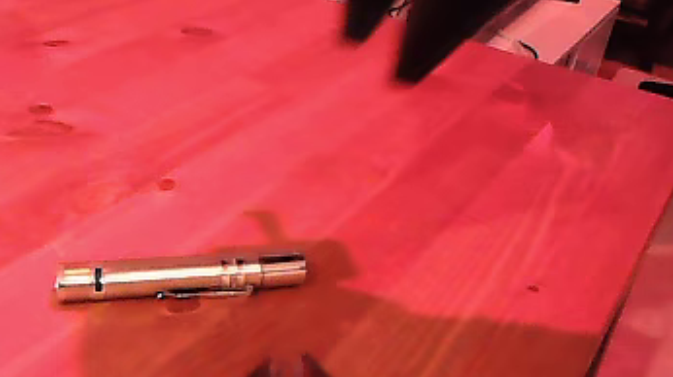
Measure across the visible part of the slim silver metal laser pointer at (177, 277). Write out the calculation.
Physical span: about 11.2 cm
Endpoints: (54, 285), (308, 269)
Apparent span = sqrt((308 - 54)^2 + (285 - 269)^2) = 255 px
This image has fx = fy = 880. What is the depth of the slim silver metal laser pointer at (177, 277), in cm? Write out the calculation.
Depth = focal length * physical span / apparent span = 880 * 11.2 / 255 = 38.7 cm
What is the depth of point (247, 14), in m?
0.73
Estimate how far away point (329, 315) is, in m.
0.39
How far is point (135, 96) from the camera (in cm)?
56.8
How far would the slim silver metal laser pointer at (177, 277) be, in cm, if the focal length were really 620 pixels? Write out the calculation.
Depth = focal length * physical span / apparent span = 620 * 11.2 / 255 = 27.2 cm
